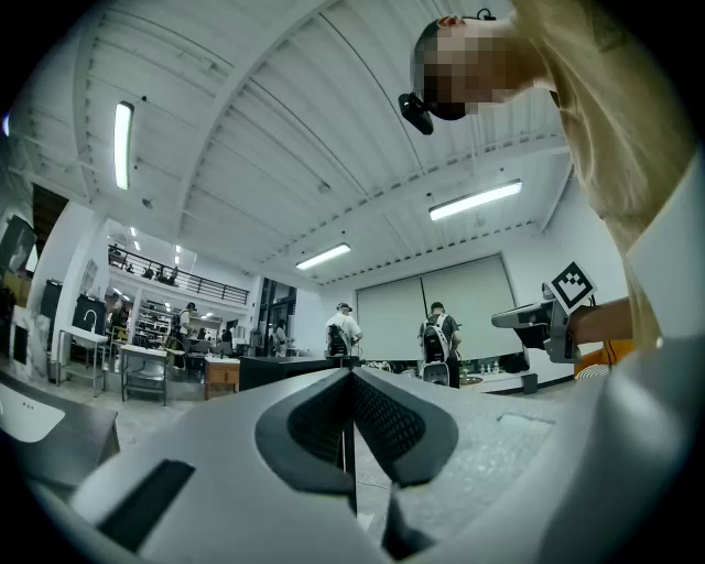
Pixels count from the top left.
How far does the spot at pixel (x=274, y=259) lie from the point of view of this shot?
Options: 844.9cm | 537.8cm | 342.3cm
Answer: 342.3cm
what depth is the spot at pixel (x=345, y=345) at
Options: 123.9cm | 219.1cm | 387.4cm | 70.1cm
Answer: 219.1cm
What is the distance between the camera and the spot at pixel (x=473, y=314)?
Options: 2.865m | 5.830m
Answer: 2.865m
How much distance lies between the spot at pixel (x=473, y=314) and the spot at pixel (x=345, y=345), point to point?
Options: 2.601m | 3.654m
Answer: 2.601m
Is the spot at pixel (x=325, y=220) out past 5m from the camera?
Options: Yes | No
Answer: No
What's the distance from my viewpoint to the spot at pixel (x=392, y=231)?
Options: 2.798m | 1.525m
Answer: 2.798m
